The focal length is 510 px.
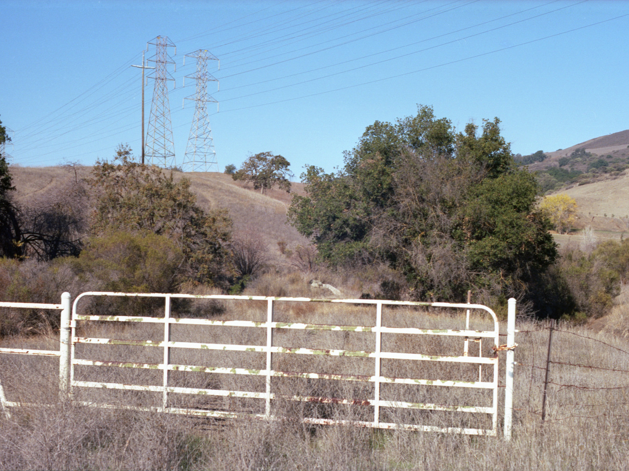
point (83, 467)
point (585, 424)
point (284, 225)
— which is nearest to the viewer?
point (83, 467)

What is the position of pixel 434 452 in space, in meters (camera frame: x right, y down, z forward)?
(1.15, 2.07, 4.86)

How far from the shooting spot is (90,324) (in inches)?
509

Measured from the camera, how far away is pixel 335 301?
548 centimetres

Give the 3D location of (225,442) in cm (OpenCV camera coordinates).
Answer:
(-89, 206, 506)

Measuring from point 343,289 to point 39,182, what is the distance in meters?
38.6

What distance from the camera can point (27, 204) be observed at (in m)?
33.4

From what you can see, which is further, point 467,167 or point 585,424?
point 467,167

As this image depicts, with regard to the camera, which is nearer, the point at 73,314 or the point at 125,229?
the point at 73,314

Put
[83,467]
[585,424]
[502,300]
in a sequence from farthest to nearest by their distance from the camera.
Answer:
1. [502,300]
2. [585,424]
3. [83,467]

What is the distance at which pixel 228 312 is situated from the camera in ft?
60.3

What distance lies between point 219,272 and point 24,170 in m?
40.4

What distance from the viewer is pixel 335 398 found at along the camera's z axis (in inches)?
230

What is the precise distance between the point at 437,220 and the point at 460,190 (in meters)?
1.54

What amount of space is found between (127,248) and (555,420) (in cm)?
1499

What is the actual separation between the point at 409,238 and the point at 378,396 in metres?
15.3

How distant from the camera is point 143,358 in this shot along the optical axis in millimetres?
8430

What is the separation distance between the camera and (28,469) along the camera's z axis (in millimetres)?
4252

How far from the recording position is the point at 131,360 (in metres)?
8.01

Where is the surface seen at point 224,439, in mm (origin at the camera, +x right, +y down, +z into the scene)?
(-927, 2093, 5216)

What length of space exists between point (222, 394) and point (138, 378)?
1.48m

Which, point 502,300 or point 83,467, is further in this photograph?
point 502,300

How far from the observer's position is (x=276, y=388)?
19.3ft
